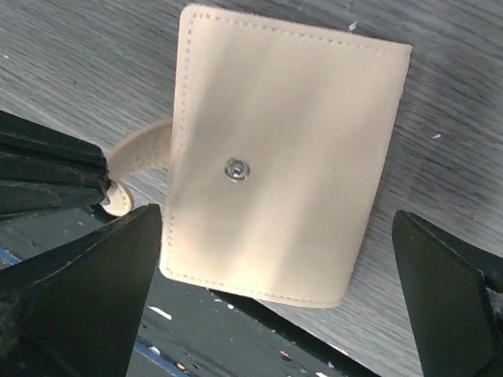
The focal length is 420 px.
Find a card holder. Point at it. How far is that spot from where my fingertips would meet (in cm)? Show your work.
Where the fingertips would meet: pixel (272, 220), depth: about 14.9 cm
Card holder: pixel (271, 147), depth: about 14.3 cm
Ahead = object depth - fingertip depth = 14.3 - 14.9 = -0.6 cm
Right of the fingertips: about 0.0 cm
Down from the fingertips: about -2.6 cm
Straight-line distance = sqrt(ahead^2 + right^2 + down^2) = sqrt((-0.6)^2 + 0.0^2 + (-2.6)^2) = 2.7 cm
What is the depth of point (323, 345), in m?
0.193
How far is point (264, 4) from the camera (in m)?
0.154
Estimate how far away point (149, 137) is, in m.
0.147
